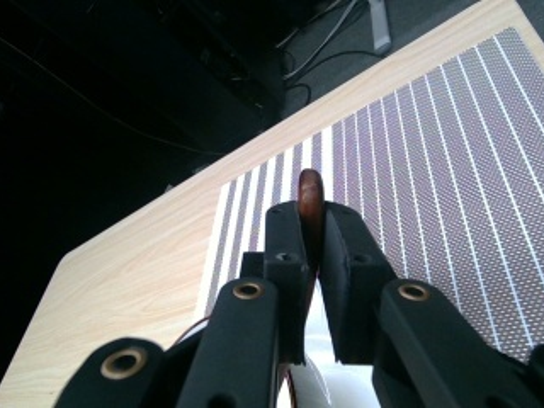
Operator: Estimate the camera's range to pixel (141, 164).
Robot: 162.5 centimeters.
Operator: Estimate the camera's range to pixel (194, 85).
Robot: 151.0 centimeters.
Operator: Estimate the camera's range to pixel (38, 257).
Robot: 123.9 centimeters.
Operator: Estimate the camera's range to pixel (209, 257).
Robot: 36.8 centimeters.
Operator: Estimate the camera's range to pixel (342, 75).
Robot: 162.7 centimeters.
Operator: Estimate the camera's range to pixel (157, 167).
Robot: 167.8 centimeters.
